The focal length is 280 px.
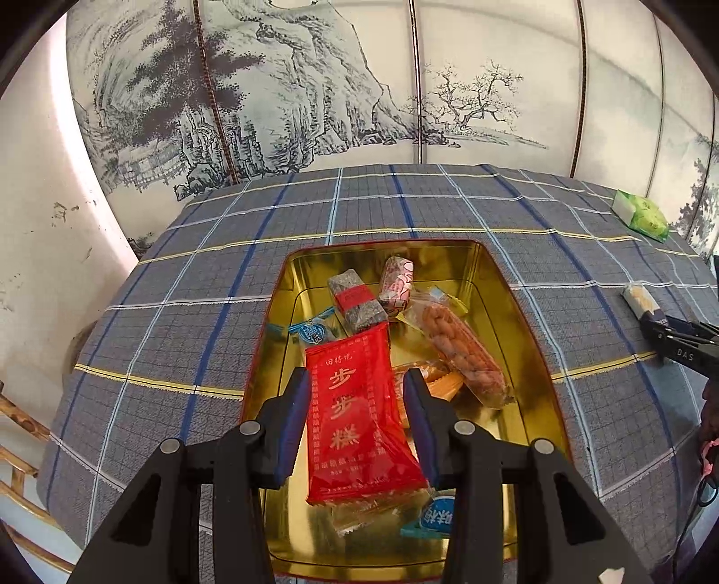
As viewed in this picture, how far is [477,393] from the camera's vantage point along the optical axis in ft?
0.497

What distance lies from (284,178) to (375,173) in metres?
0.197

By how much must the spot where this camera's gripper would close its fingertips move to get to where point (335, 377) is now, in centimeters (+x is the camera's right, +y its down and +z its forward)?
(-1.3, 0.8, 2.9)

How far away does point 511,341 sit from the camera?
0.182 metres

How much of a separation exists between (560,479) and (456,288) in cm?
22.2

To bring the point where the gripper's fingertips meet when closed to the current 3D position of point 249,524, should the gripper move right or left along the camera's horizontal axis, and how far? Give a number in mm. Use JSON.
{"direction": "left", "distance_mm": 23}

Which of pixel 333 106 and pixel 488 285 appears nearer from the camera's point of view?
pixel 488 285

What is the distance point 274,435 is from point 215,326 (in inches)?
8.33

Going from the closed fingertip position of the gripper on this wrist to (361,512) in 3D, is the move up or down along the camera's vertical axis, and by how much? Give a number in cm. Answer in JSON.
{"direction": "down", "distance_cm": 8.4}

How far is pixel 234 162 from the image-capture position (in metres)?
0.605

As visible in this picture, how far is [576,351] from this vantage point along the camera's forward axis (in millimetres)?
189

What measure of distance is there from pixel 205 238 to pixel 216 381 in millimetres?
283

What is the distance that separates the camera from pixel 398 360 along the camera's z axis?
0.689 ft

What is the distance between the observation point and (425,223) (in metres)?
0.349

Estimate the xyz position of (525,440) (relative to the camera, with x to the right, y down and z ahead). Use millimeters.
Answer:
(115, 93, 148)

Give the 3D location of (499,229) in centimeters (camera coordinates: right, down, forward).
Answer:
(19.2, -10.2, 33.0)

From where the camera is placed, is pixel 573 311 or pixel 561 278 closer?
pixel 573 311

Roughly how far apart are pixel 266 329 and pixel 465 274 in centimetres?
18.8

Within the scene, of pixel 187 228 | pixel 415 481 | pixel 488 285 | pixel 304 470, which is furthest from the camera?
pixel 187 228

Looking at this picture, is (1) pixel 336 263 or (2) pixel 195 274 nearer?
(1) pixel 336 263

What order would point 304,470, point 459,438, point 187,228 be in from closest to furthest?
point 459,438 → point 304,470 → point 187,228

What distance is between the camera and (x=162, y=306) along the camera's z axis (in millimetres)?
284

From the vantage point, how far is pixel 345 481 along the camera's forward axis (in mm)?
113

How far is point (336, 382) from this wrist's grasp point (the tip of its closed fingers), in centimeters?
3.0

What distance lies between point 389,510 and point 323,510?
0.132 feet

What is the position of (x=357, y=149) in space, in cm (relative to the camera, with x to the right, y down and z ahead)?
(-0.2, -39.3, 62.0)

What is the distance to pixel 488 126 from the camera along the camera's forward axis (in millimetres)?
552
